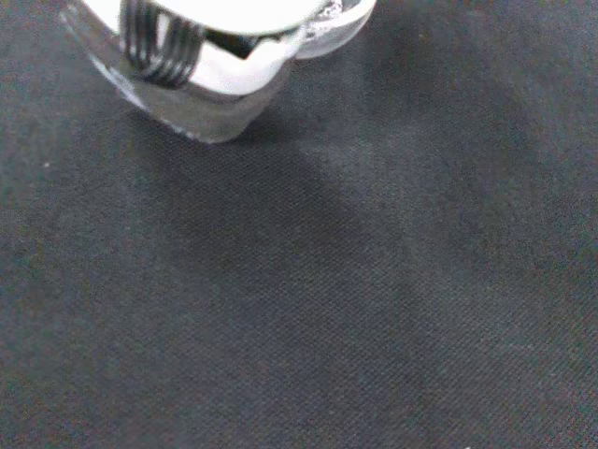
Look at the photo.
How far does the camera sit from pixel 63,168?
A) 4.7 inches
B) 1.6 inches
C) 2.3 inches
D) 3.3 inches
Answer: A
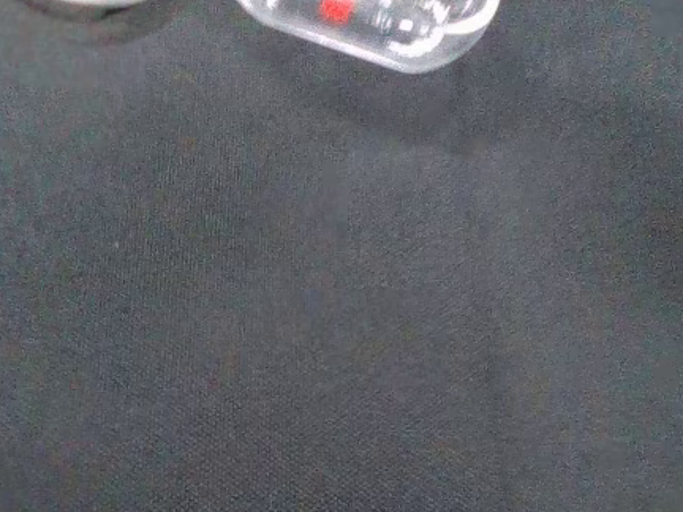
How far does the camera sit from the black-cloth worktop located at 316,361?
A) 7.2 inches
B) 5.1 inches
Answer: A
